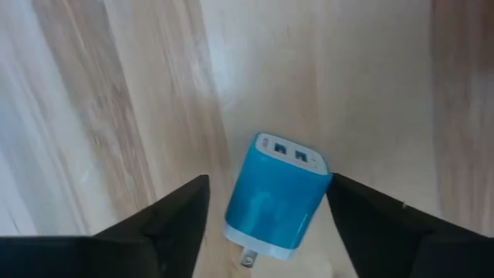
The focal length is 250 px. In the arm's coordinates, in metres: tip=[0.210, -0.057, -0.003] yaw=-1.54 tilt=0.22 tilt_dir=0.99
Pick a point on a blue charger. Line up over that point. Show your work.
Blue charger: pixel (283, 180)
Spot straight below the gripper: (271, 185)
Gap right in the picture ≈ 0.006 m
Gap up in the picture ≈ 0.010 m
Picture right, in the arm's axes = (cos(yaw), sin(yaw)) = (cos(-1.54), sin(-1.54)) = (0.031, -1.000)
Picture up, in the arm's axes = (-sin(yaw), cos(yaw)) = (1.000, 0.031)
Move = gap right × picture right + gap up × picture up = 0.006 × (0.031, -1.000) + 0.010 × (1.000, 0.031) = (0.010, -0.006) m
Target = tip + move = (0.210, -0.057) + (0.010, -0.006) = (0.220, -0.063) m
Distance to move = √(0.010² + (-0.006)²) = 0.012 m
Lined up before the move (within 0.02 m)? 0.012 < 0.02, so yes
